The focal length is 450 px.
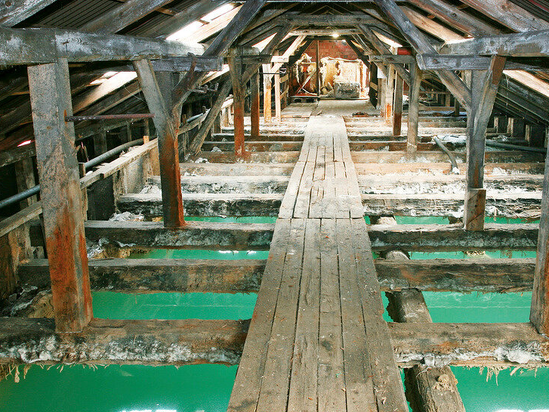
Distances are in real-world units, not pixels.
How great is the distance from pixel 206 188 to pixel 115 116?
126 inches

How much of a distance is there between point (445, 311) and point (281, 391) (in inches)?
205

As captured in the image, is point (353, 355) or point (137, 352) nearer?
point (353, 355)

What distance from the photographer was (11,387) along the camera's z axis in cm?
492

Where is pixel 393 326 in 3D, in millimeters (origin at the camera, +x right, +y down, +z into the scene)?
(728, 726, 2727)

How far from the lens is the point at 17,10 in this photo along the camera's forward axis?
256 cm

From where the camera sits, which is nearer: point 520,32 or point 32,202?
point 520,32

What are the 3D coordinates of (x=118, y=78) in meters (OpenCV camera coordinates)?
(-1.95, -1.63, 5.94)

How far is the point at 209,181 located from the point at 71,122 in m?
3.46

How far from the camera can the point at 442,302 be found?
6.86 meters

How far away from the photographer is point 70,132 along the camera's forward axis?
281 cm

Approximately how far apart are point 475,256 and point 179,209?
169 inches

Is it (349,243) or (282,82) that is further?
(282,82)

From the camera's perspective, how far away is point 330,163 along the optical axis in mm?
6564

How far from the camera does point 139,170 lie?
22.2 ft

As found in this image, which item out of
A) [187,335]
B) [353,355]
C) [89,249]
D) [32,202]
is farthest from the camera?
[32,202]

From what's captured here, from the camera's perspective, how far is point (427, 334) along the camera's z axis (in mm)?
2612

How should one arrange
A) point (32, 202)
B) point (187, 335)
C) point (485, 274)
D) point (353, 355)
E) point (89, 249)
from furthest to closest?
point (32, 202)
point (89, 249)
point (485, 274)
point (187, 335)
point (353, 355)

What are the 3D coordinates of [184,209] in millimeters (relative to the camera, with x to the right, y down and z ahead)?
(-1047, 28, 5581)

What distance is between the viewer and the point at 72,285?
294cm

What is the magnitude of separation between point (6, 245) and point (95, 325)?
1804mm

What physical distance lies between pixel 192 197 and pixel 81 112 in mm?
2058

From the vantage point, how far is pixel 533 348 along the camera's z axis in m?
2.52
